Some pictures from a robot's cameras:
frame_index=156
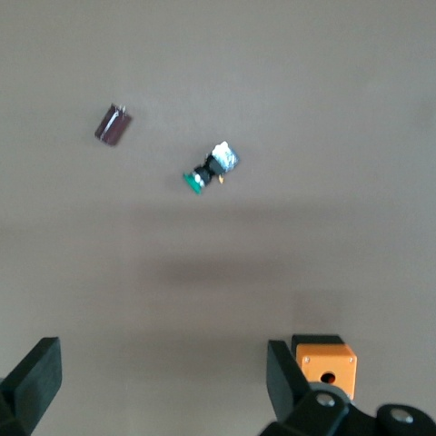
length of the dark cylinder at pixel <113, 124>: 2.3 inches
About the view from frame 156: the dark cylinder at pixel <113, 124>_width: 1.3 inches
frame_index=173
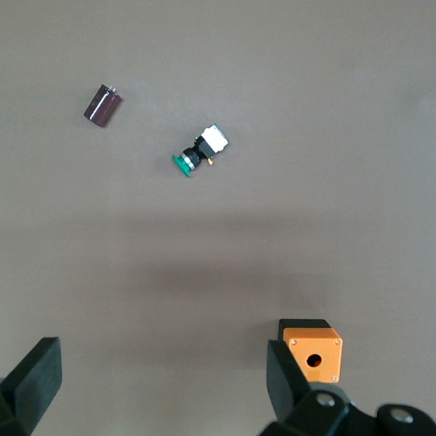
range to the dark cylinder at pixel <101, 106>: 19.1 inches
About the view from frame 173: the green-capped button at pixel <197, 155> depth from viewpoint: 19.6 inches
